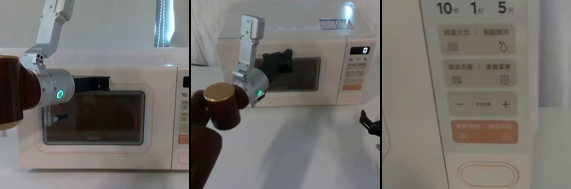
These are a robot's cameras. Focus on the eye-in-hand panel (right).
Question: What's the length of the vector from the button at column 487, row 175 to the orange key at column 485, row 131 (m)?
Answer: about 0.05 m

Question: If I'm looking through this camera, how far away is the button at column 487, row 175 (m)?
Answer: about 0.28 m

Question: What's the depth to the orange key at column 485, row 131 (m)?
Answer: about 0.26 m

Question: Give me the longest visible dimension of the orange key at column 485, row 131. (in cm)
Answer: about 6 cm

